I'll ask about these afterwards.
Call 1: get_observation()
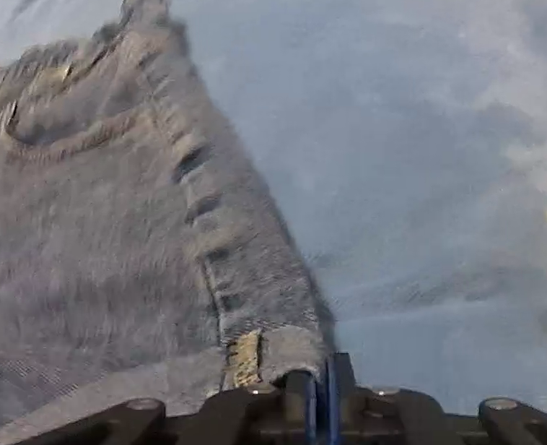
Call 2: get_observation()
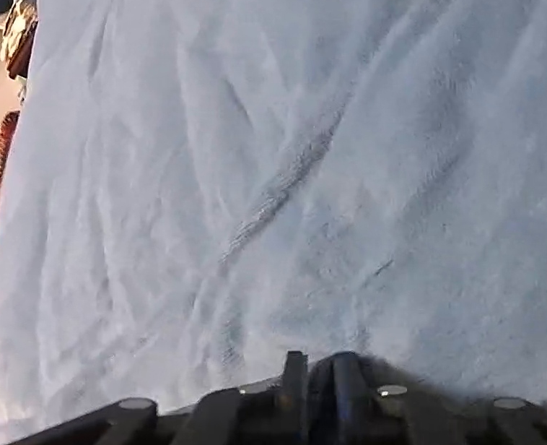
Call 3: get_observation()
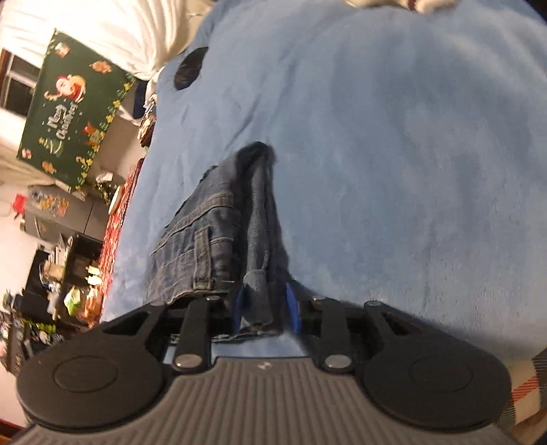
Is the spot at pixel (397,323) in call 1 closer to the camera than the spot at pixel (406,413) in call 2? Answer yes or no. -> no
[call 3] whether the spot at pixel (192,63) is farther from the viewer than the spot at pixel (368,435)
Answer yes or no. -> yes
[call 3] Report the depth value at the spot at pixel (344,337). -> about 0.067 meters
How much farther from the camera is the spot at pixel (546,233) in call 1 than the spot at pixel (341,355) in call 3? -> 0.171 meters
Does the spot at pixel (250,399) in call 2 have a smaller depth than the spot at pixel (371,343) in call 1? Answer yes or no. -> yes
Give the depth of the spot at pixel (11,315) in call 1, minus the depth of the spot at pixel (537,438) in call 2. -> 0.168 meters
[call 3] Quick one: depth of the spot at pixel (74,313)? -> about 1.110 meters
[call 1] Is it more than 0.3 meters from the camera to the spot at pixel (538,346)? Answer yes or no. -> no
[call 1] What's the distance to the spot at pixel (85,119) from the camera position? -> about 0.327 meters
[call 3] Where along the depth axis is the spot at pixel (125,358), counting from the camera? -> about 0.053 meters
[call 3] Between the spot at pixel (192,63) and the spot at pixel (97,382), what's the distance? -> about 1.426 meters
